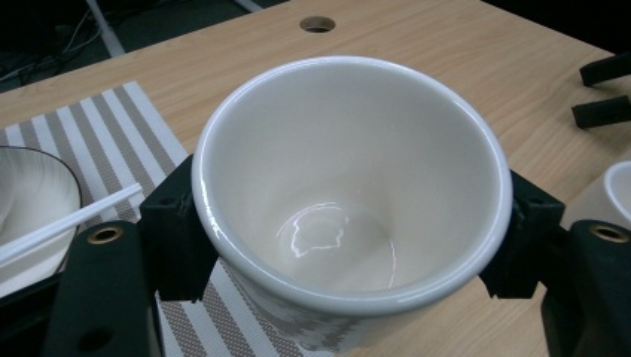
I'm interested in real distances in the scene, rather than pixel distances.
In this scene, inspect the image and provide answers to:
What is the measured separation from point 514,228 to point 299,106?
65mm

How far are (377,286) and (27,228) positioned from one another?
270 millimetres

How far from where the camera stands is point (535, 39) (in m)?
0.427

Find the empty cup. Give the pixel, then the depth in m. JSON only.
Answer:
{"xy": [350, 201], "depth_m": 0.129}

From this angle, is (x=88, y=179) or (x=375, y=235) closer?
(x=375, y=235)

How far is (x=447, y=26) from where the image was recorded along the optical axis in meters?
0.448

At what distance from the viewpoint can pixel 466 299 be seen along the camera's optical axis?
0.700ft

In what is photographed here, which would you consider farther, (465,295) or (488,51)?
(488,51)

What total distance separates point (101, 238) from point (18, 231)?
243mm

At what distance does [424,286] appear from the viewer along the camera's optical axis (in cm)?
6.0

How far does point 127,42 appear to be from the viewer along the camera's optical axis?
1612 mm

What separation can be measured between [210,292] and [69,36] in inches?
79.44

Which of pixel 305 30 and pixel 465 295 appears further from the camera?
pixel 305 30

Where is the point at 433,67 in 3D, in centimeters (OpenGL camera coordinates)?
(14.1, 13.3, -38.4)

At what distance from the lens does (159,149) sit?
0.978 feet

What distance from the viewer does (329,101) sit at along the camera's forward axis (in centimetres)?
9.9

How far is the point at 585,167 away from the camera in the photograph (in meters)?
0.287

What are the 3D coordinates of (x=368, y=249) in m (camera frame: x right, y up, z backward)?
(0.020, -0.026, -0.121)
